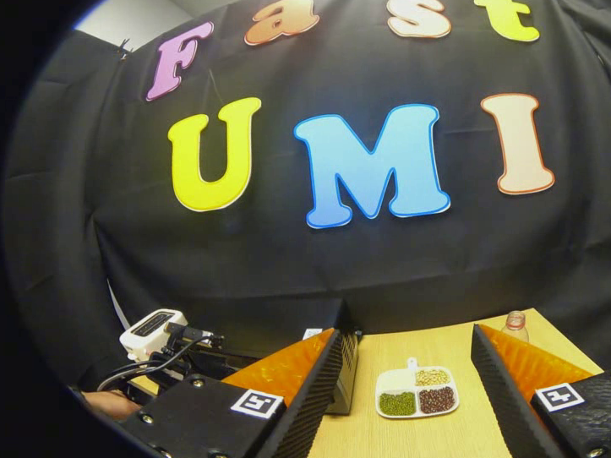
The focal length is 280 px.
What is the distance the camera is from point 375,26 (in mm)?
533

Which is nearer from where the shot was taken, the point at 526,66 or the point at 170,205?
the point at 526,66

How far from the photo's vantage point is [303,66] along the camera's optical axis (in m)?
0.602

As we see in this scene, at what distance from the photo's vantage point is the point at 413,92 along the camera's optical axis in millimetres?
536

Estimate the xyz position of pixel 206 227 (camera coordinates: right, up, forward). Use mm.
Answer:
(-286, 1, 737)

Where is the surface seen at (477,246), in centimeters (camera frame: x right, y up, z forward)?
(40.9, -5.2, 55.6)

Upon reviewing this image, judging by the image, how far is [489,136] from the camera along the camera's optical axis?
1.637 feet

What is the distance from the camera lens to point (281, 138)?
0.643 meters

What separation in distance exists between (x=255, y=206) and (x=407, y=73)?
0.534 meters

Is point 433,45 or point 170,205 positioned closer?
point 433,45

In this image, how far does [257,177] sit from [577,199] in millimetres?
861

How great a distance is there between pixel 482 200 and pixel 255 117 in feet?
2.042

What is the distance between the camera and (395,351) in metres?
0.581

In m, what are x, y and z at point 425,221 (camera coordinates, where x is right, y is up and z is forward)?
(0.275, 0.018, 0.582)

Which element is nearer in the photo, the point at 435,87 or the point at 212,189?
the point at 435,87

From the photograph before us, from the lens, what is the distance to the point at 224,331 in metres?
0.512

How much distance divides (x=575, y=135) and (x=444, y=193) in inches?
17.66

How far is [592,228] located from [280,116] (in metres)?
0.914

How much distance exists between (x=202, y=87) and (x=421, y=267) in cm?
86.6

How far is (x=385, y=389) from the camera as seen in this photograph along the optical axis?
1.437ft

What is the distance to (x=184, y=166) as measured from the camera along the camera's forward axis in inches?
28.68
